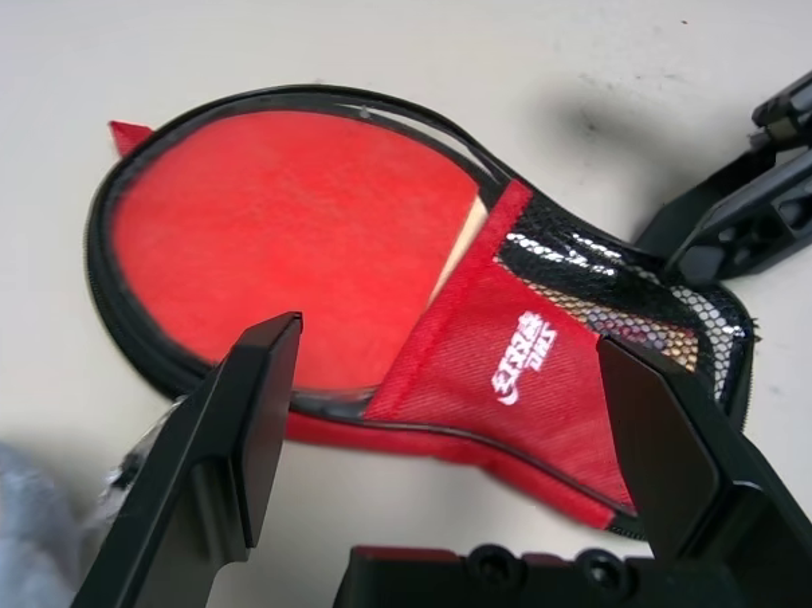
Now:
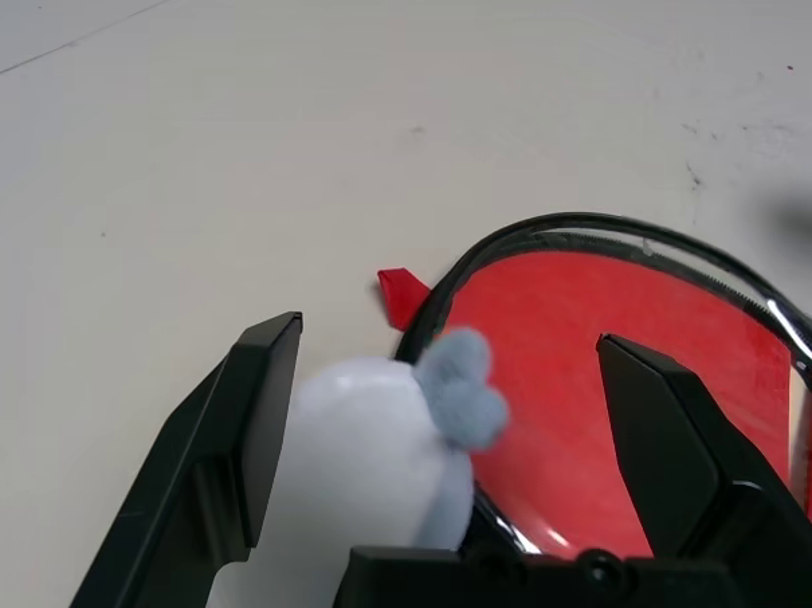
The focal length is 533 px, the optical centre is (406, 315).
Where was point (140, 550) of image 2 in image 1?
on the gripper
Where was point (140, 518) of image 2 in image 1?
on the gripper
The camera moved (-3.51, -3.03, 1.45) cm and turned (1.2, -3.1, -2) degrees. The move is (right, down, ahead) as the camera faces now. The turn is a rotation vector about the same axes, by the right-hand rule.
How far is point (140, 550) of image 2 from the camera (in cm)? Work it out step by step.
Same point in image 1: it moves with the camera, so can't triangulate
Depth ≈ 6.3 cm
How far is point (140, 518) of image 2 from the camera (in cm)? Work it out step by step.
Same point in image 1: it moves with the camera, so can't triangulate
Depth ≈ 6.7 cm
